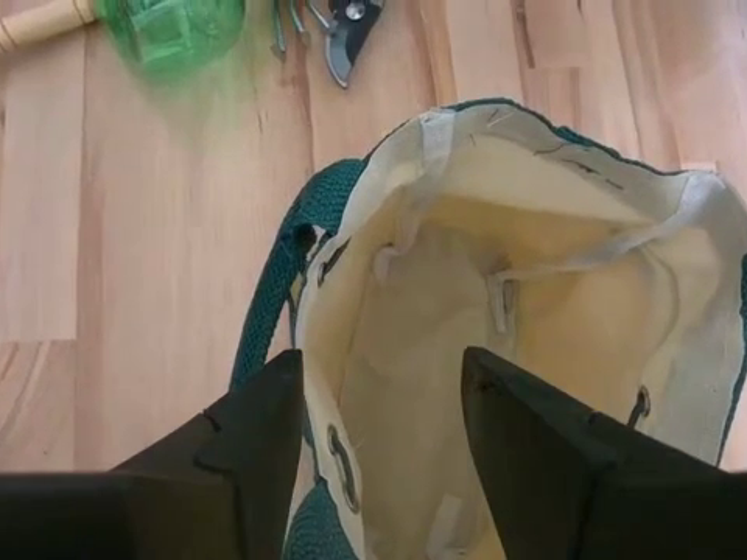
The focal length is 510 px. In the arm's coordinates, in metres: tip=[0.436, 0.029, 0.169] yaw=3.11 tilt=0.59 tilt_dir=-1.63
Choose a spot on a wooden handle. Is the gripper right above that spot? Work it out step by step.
Wooden handle: at (25, 28)
Spot straight below the gripper: (354, 387)
Offset right in the picture ≈ -0.195 m
Offset up in the picture ≈ 0.207 m
Picture right, in the arm's axes = (cos(yaw), sin(yaw)) = (cos(3.11), sin(3.11)) = (-1.000, 0.032)
Picture up, in the arm's axes = (-sin(yaw), cos(yaw)) = (-0.032, -1.000)
Move = offset right × picture right + offset up × picture up = -0.195 × (-1.000, 0.032) + 0.207 × (-0.032, -1.000) = (0.188, -0.213) m
New position = tip + move = (0.436, 0.029) + (0.188, -0.213) = (0.624, -0.184) m
Length of the move = √(0.188² + (-0.213)²) = 0.284 m
Lined up (within 0.02 m)? 0.284 ≥ 0.02, so no
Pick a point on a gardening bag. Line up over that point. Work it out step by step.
Gardening bag: at (389, 266)
Spot straight below the gripper: (354, 387)
Offset right in the picture ≈ 0.020 m
Offset up in the picture ≈ 0.068 m
Picture right, in the arm's axes = (cos(yaw), sin(yaw)) = (cos(3.11), sin(3.11)) = (-1.000, 0.032)
Picture up, in the arm's axes = (-sin(yaw), cos(yaw)) = (-0.032, -1.000)
Move = offset right × picture right + offset up × picture up = 0.020 × (-1.000, 0.032) + 0.068 × (-0.032, -1.000) = (-0.022, -0.067) m
New position = tip + move = (0.436, 0.029) + (-0.022, -0.067) = (0.414, -0.038) m
Length of the move = √((-0.022)² + (-0.067)²) = 0.071 m
Lined up to begin with (within 0.02 m)? 0.071 ≥ 0.02, so no
